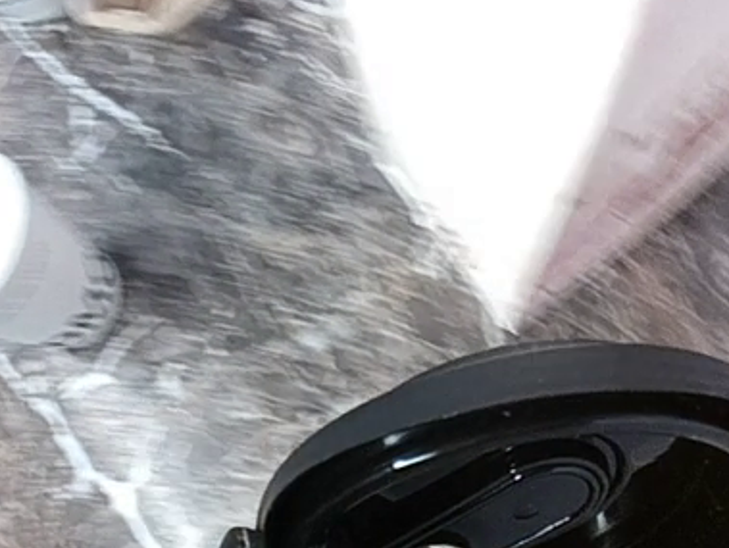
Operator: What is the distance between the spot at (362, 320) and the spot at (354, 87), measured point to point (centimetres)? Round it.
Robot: 14 centimetres
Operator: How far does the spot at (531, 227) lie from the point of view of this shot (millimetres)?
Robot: 192 millimetres
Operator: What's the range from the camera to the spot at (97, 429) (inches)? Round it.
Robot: 13 inches
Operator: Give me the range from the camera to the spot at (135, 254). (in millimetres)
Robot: 360 millimetres
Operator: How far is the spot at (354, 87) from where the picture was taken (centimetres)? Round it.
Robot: 37 centimetres
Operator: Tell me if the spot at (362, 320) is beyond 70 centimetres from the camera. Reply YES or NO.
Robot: NO
